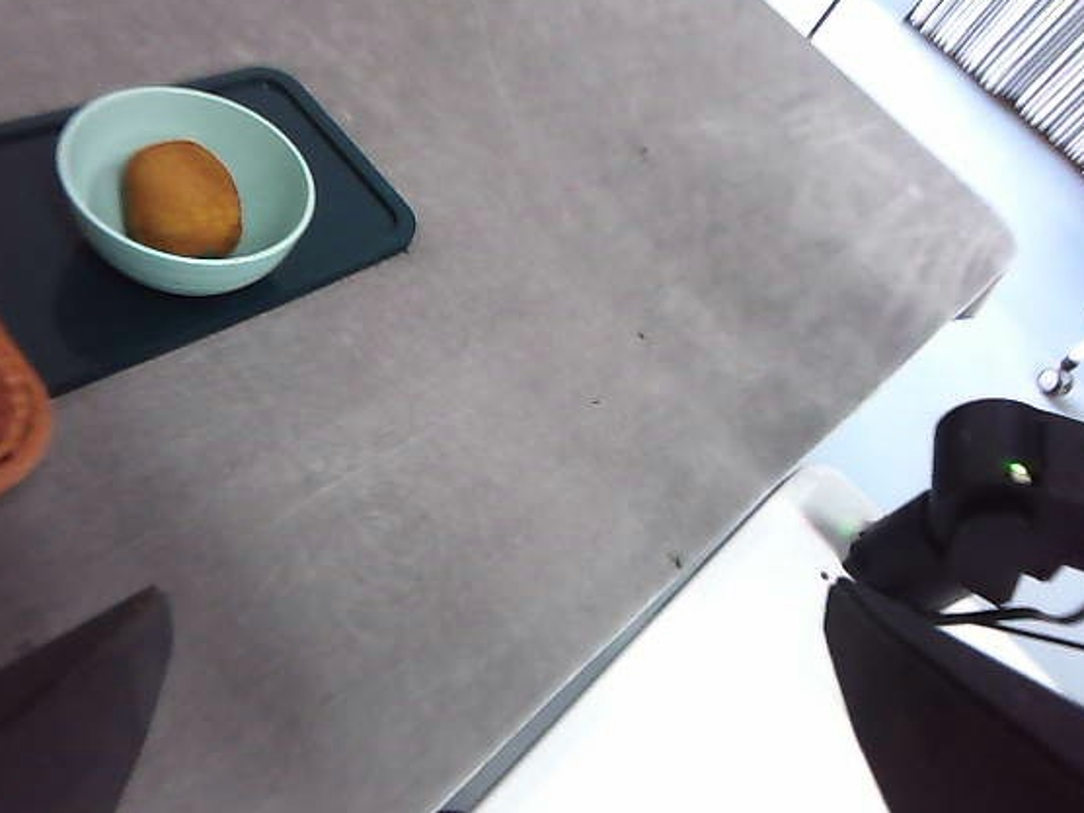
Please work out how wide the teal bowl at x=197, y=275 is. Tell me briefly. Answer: I'd estimate 122 millimeters.
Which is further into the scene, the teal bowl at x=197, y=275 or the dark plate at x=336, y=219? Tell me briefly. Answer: The dark plate is the more distant one.
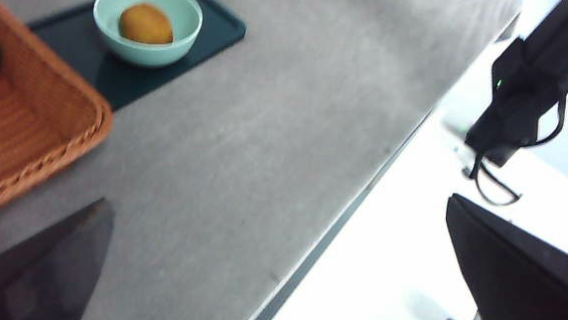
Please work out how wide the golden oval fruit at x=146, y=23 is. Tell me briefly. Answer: I'd estimate 59 millimeters.
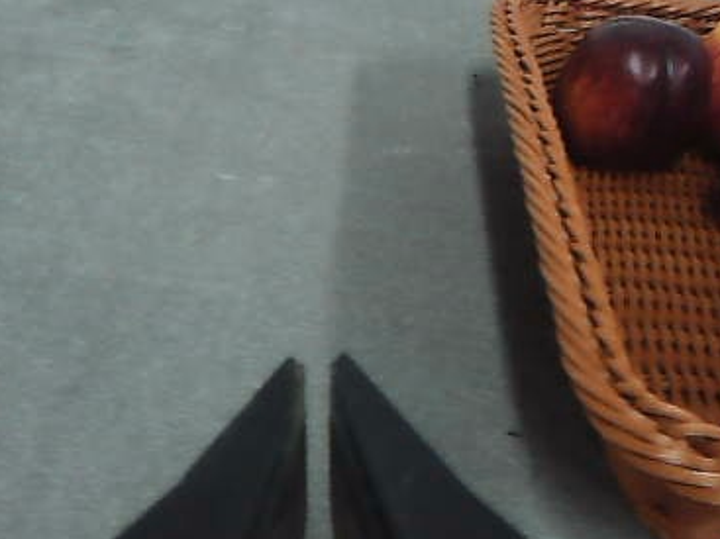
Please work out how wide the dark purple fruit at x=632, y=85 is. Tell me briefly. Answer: I'd estimate 61 millimeters.
